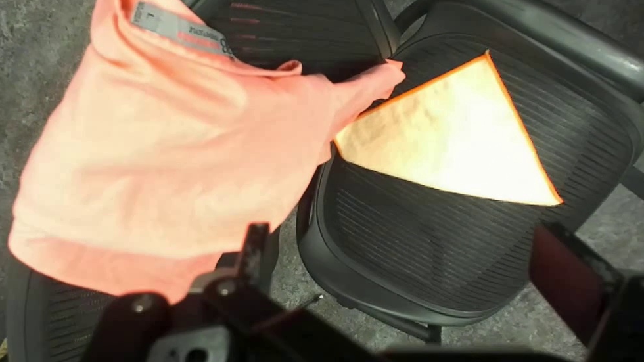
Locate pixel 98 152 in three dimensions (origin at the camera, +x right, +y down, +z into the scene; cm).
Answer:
(-12.5, -1.6, 26.6)

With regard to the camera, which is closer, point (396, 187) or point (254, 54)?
point (254, 54)

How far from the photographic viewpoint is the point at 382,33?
0.473 metres

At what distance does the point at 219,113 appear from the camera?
0.923 feet

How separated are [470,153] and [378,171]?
15.2cm

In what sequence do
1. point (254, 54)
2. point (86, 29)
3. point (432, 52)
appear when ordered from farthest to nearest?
point (86, 29)
point (432, 52)
point (254, 54)

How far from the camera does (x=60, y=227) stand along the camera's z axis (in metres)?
0.286

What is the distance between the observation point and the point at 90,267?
316mm

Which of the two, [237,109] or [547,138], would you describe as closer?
[237,109]

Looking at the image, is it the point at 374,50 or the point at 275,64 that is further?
the point at 374,50

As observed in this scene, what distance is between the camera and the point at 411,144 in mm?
789

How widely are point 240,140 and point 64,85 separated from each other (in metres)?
1.319

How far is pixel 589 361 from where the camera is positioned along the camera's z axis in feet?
0.280

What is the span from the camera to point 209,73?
269mm

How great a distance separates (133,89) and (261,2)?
0.301 ft

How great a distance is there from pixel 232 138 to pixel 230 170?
0.97 inches

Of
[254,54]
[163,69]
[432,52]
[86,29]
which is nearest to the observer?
[163,69]

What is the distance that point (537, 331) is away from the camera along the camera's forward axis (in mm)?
1417

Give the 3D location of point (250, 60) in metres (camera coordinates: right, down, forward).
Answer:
(-0.048, -0.081, 0.320)

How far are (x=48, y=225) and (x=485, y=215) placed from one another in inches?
27.35

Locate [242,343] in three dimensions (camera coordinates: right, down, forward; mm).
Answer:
(-17, 34, 101)

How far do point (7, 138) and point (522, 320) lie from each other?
167.1 centimetres

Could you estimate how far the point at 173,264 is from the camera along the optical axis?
1.123 ft
